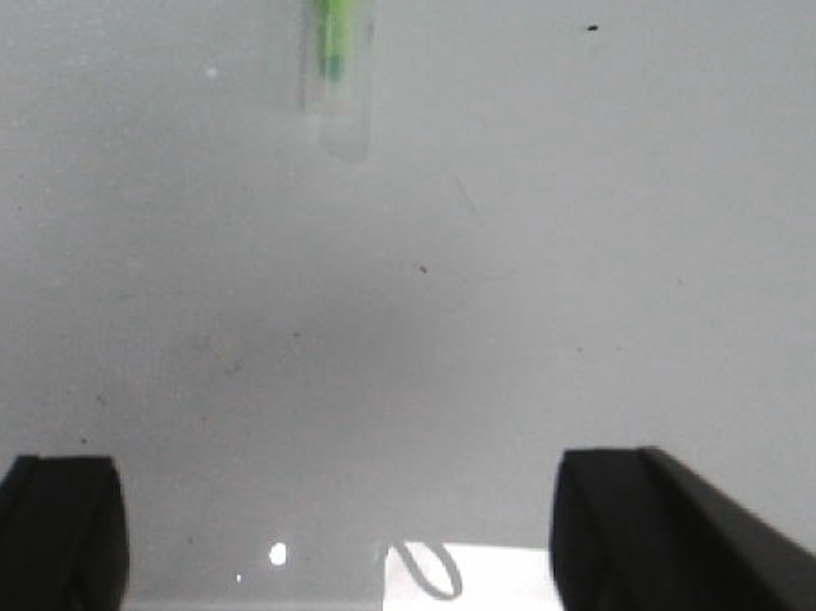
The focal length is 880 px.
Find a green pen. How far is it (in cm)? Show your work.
Pixel: (338, 31)
Edges: (309, 13), (369, 15)
Size in the image = √((369 − 309)² + (15 − 13)²) = 60 px
Physical size ≈ 1.9 cm
Distance from the camera = focal length × physical size / size in the image = 880 × 1.9 / 60 = 27.9 cm
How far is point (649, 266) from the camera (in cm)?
27.5
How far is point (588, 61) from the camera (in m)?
0.28
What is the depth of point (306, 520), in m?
0.27
